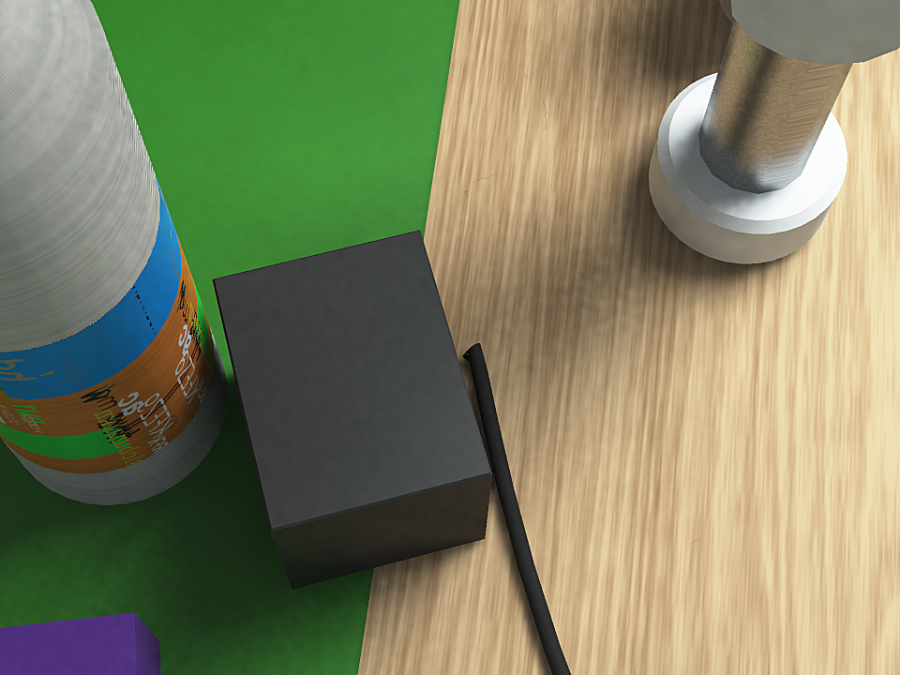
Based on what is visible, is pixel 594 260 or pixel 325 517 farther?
pixel 594 260

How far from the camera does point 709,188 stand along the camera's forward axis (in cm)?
58.2

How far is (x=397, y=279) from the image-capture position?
514mm

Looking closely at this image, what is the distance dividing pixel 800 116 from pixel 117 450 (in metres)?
0.271

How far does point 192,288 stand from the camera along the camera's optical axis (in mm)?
502

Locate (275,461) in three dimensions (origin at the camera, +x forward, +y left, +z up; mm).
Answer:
(487, 58, -41)

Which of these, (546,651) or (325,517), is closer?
(325,517)

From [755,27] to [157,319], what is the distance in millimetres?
213

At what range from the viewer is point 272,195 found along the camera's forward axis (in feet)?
2.034

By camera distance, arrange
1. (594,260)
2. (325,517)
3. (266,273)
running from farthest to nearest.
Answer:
(594,260)
(266,273)
(325,517)

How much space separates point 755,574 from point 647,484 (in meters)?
0.053

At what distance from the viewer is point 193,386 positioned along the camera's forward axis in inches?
20.61

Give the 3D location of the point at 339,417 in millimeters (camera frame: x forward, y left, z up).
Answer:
(494, 37, -27)

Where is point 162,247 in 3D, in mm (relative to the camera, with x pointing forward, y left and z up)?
(447, 88, 27)

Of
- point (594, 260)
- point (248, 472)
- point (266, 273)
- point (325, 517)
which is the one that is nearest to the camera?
point (325, 517)

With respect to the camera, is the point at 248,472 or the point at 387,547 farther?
the point at 248,472

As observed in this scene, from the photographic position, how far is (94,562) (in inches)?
21.96

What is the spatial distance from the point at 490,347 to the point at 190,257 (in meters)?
0.130

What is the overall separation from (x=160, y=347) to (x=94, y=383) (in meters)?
0.026

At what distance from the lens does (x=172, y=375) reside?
1.632ft

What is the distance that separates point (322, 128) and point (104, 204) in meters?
0.251

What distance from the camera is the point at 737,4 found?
1.519ft

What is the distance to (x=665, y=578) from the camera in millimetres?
556
